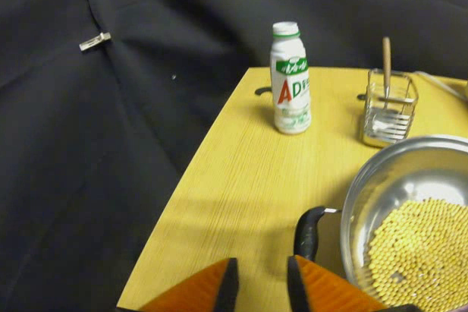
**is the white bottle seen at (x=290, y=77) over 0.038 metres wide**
yes

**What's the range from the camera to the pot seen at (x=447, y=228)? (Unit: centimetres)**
Maybe 21.6 centimetres.

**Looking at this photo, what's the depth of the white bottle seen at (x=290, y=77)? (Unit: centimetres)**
About 31.8 centimetres.

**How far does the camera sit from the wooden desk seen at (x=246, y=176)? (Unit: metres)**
Roughly 0.321 metres from the viewpoint.

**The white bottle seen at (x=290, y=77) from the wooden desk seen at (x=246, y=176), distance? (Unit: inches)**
Roughly 6.5 inches.

